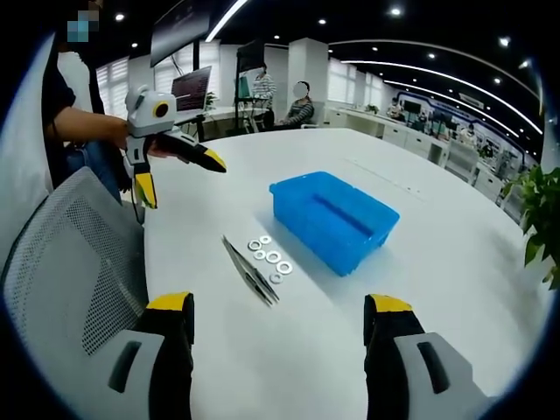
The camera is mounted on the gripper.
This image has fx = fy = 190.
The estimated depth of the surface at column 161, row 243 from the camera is 23.2 cm.
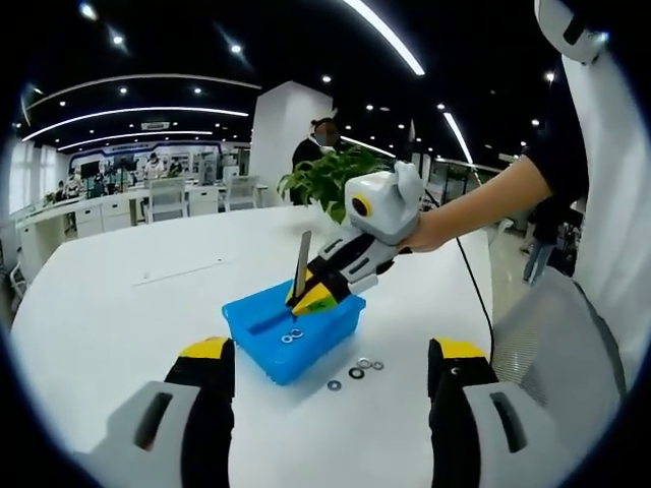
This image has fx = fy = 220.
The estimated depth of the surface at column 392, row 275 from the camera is 51.2 cm.
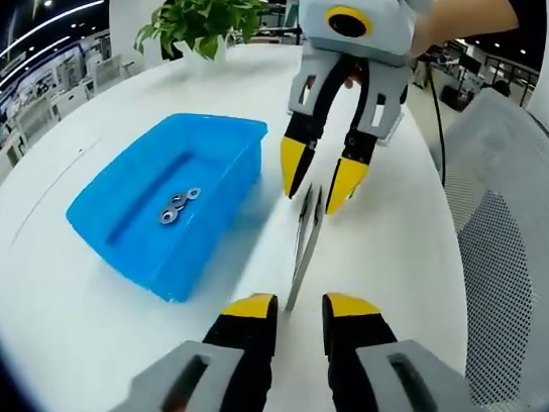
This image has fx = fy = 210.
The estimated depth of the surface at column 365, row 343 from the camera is 5.7 cm.
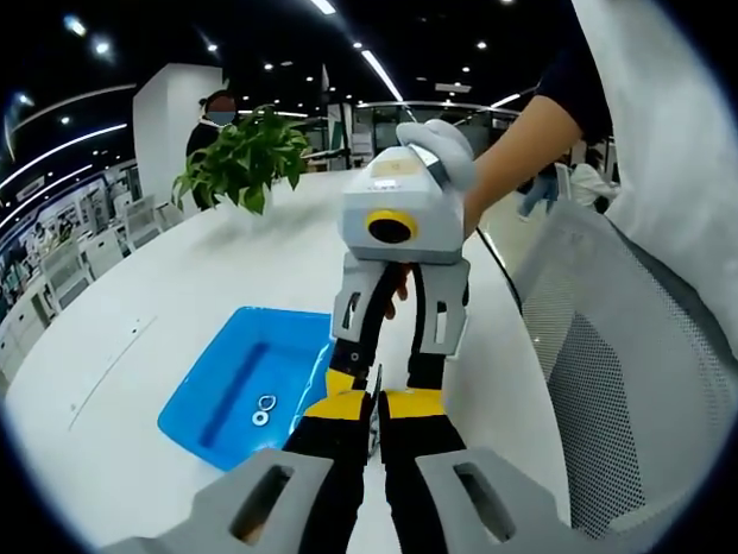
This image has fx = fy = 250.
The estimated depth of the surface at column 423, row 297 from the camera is 15.8 cm.
